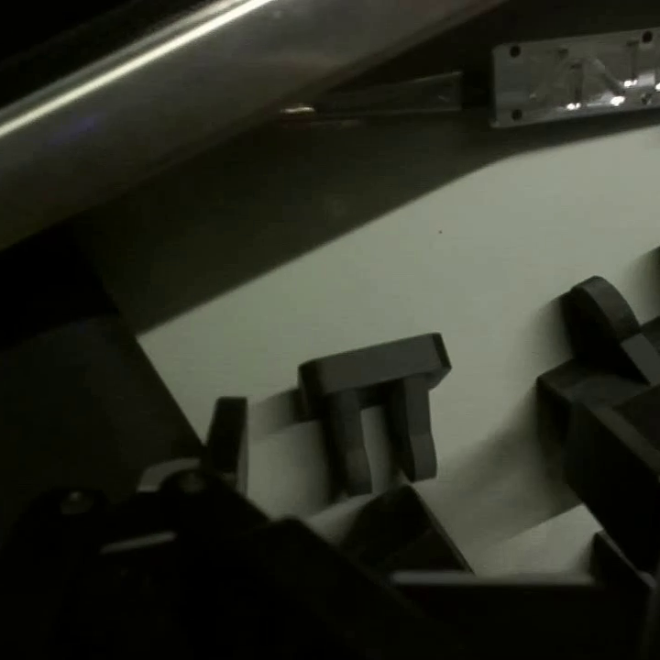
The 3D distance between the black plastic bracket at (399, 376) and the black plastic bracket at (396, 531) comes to 0.046 m.
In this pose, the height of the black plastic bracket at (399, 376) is 0.023 m.
